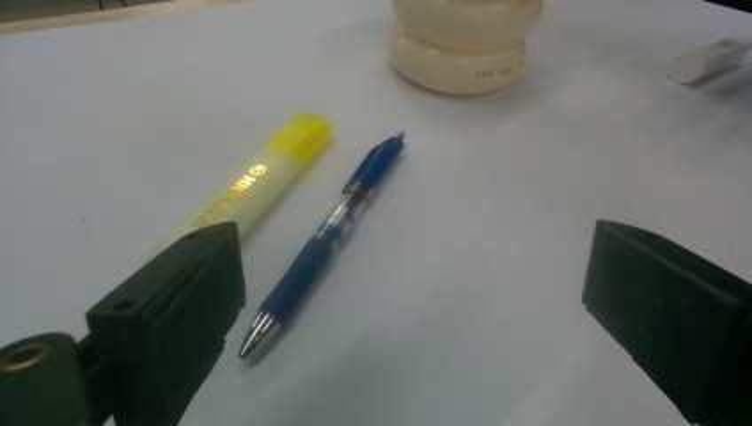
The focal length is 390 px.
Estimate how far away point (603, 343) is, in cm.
15.1
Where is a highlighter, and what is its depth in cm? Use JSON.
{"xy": [254, 187], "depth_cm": 18.0}
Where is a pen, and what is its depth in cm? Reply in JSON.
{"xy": [277, 306], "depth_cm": 14.4}
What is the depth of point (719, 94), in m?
0.302
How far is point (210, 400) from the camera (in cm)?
12.8
